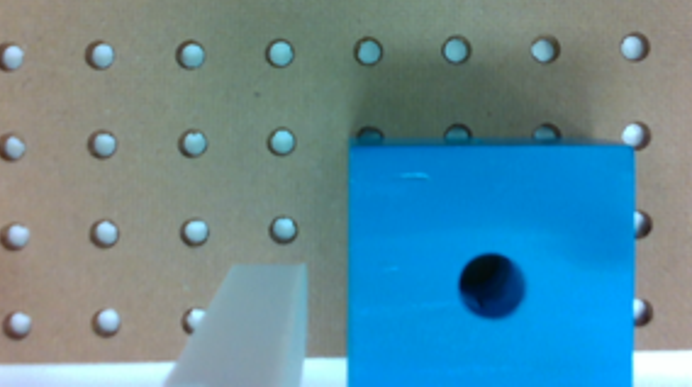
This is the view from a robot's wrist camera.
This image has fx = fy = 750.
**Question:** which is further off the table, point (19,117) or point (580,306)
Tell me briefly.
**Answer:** The one that's higher is point (580,306).

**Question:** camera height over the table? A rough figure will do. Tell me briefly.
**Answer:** The lens's height over the table is 21 cm.

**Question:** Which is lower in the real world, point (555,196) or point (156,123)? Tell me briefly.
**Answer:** The one that's lower is point (156,123).

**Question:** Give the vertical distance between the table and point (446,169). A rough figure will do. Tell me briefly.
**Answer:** Point (446,169) is 3 cm above the table.

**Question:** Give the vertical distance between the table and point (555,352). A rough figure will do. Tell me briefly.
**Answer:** Relative to the table, the height of point (555,352) is 3 cm.

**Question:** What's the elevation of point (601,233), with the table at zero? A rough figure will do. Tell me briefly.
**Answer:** Relative to the table, the height of point (601,233) is 3 cm.

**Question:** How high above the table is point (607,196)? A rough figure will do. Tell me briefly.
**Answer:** Point (607,196) is 3 cm above the table.

